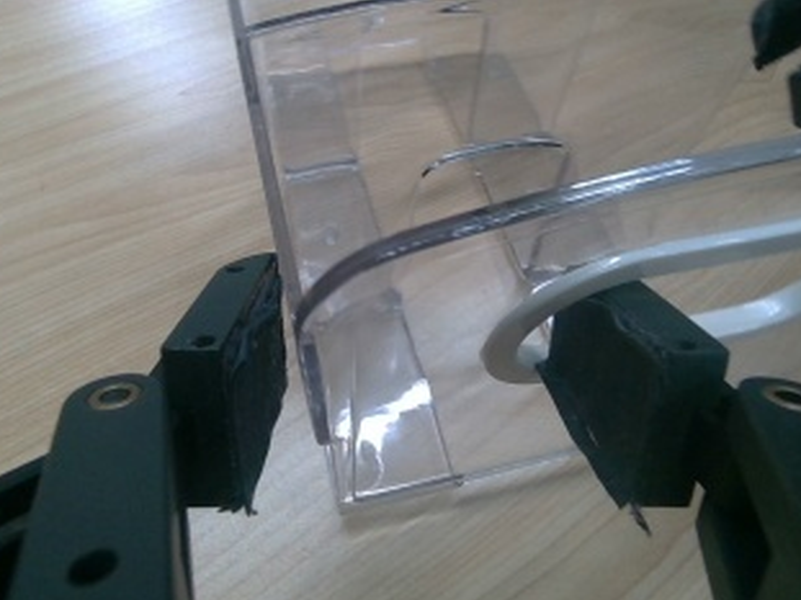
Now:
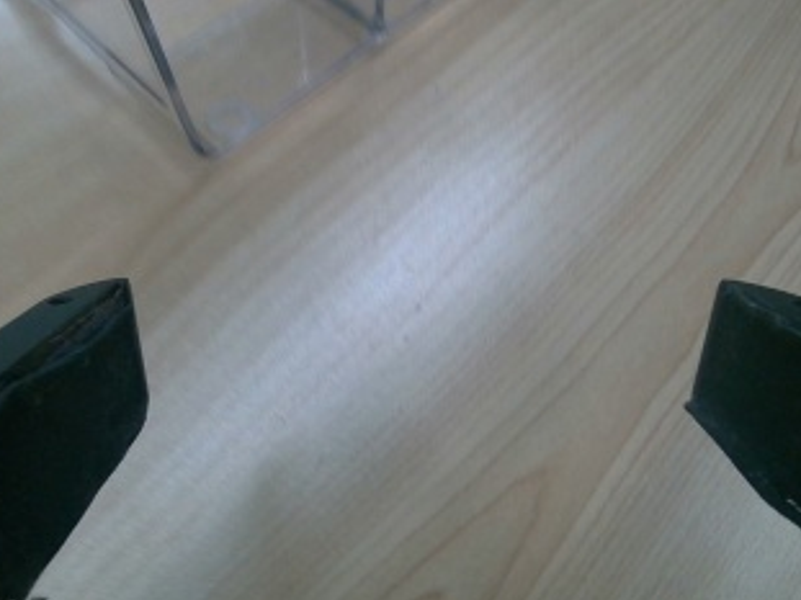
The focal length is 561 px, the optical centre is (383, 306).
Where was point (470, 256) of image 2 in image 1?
[486, 438]
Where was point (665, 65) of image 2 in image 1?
[681, 296]
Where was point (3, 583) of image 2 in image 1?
on the gripper
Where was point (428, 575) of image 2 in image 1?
out of view
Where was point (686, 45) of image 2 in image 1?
[702, 280]
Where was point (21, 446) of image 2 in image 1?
on the gripper
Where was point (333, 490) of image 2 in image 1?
out of view
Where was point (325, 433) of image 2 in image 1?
[342, 571]
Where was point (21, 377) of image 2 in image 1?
on the gripper
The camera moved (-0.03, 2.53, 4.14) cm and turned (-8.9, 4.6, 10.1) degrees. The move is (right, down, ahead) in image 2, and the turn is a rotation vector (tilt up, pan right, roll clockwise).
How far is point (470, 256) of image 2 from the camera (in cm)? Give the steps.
Match in image 1: (486, 438)
Lens distortion: small
Corrected for the turn = (486, 438) rotated by (8.9, -4.6, -10.1) degrees = (452, 333)
Disparity in y = 333 - 256 = 77 px
Pixels from centre = 333 - 306 = 27 px
Depth = (focal length * move down - pixels from centre * move ahead) / disparity = (561 * 2.53 - 27 * 4.14) / 77 = (1419.33 - 111.78) / 77 = 1307.55 / 77 = 17.0 cm
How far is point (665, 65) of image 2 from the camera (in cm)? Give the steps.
Match in image 1: (681, 296)
Lens distortion: small
Corrected for the turn = (681, 296) rotated by (8.9, -4.6, -10.1) degrees = (618, 163)
Disparity in y = 163 - 65 = 98 px
Pixels from centre = 163 - 306 = -143 px
Depth = (focal length * move down - pixels from centre * move ahead) / disparity = (561 * 2.53 - (-143) * 4.14) / 98 = (1419.33 - (-592.02)) / 98 = 2011.35 / 98 = 20.5 cm
